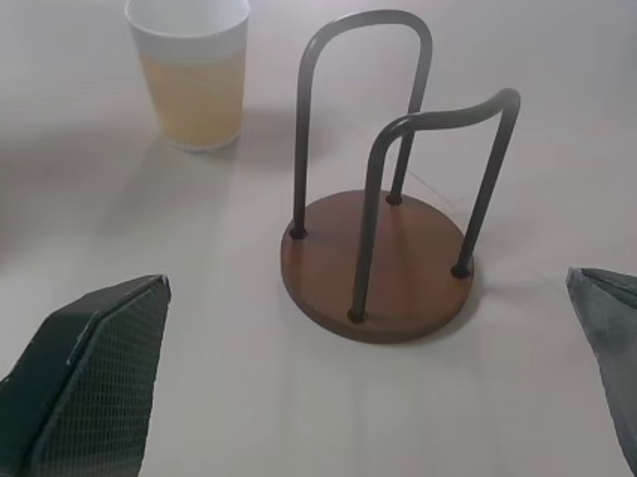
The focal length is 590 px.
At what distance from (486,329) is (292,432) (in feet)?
0.38

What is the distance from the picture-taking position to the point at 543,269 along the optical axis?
33.5 centimetres

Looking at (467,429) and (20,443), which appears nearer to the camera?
(20,443)

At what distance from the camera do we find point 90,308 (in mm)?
78

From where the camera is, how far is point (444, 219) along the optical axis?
13.72 inches

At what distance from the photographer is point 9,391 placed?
0.06m

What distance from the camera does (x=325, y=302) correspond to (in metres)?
0.30

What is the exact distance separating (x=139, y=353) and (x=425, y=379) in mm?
213

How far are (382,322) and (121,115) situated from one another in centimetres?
25.0

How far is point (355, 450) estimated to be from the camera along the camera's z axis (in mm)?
250

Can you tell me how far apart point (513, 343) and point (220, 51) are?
0.750 ft

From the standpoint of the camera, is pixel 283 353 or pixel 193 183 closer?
pixel 283 353

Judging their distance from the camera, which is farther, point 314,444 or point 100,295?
point 314,444

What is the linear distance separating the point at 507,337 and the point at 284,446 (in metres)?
0.13

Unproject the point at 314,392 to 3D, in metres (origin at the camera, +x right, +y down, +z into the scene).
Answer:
(-0.002, 0.071, 0.270)

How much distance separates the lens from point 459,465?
24.7cm

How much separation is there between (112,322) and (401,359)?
225 millimetres

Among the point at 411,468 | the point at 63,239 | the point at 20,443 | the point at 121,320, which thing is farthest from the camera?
the point at 63,239

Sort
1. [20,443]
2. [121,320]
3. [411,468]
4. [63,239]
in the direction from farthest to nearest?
[63,239], [411,468], [121,320], [20,443]

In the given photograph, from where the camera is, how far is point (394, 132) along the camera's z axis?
222mm

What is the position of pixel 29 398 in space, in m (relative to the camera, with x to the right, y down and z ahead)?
(-0.031, 0.017, 0.063)

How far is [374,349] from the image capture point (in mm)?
289

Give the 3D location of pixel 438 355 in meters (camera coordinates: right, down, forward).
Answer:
(0.059, 0.057, 0.289)
